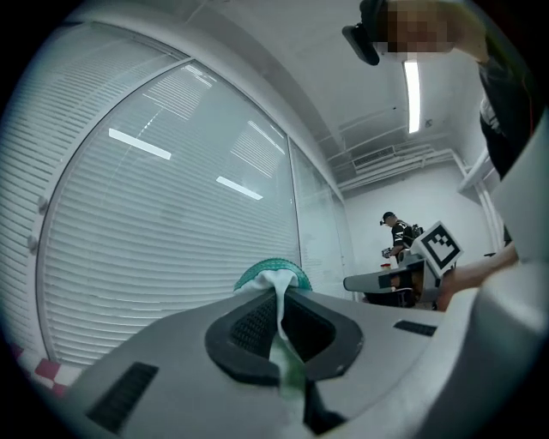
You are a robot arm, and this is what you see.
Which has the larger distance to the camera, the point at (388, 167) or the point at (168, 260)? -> point at (388, 167)
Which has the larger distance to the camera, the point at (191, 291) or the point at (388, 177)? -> point at (388, 177)
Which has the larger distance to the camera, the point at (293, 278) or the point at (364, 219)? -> point at (364, 219)
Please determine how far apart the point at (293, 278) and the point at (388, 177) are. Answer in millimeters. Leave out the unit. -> 3247
